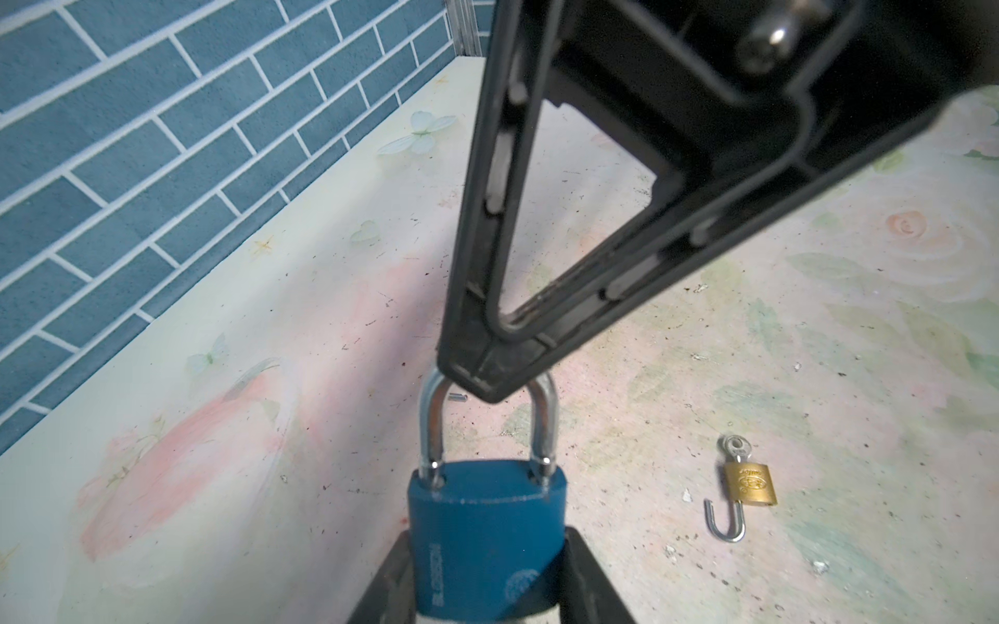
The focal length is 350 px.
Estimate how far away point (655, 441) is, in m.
0.224
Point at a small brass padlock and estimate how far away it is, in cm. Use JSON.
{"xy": [747, 477], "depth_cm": 19.7}
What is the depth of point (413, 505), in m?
0.080
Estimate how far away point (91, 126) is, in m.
0.329
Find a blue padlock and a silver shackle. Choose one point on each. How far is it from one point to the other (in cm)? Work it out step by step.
Blue padlock: at (487, 510), depth ≈ 7.6 cm
Silver shackle: at (435, 404), depth ≈ 7.8 cm
Offset in the image plane ≈ 2.4 cm
Depth offset = 7.8 - 7.6 = 0.2 cm
Straight-line distance = √(offset in the image plane² + depth offset²) = √(2.4² + 0.2²) = 2.4 cm
